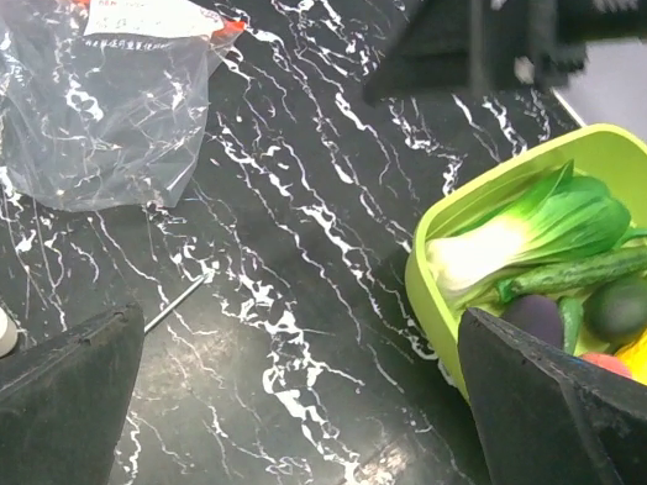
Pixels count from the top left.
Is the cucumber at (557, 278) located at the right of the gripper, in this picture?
Yes.

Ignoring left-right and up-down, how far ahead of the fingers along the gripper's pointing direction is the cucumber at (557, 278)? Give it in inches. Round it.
9 in.

